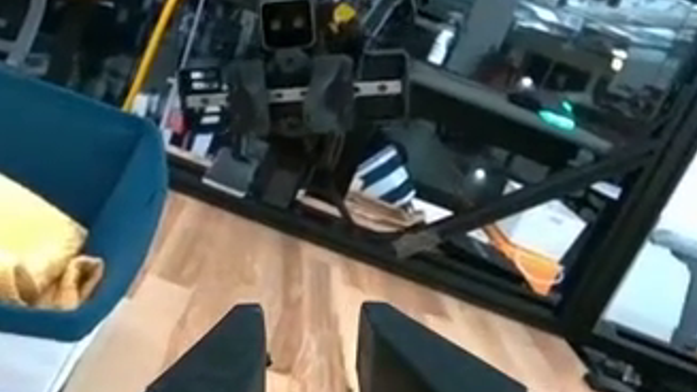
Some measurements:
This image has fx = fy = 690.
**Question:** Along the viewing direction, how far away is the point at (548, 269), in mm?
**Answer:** 869 millimetres

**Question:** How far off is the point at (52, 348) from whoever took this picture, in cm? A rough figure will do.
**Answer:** 19 centimetres

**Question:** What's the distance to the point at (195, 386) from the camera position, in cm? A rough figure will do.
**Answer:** 7 centimetres

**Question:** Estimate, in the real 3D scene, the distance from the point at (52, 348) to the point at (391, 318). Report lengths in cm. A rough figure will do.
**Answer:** 14 centimetres

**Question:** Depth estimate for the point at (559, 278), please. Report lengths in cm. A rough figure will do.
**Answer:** 86 centimetres

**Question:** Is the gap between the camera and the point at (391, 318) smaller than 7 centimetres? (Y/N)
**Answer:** N

